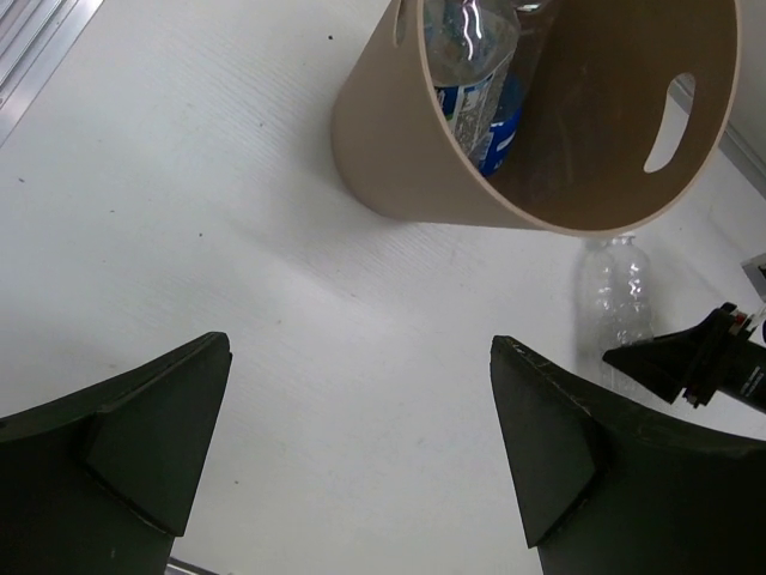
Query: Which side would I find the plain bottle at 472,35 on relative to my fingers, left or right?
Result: right
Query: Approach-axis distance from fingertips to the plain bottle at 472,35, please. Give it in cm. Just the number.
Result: 18.0
